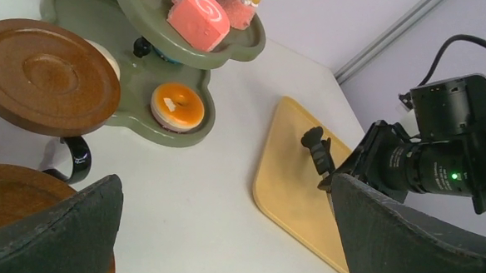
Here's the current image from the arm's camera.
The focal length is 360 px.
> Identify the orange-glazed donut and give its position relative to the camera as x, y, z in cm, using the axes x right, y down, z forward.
[-6.9, -4.8, 45.0]
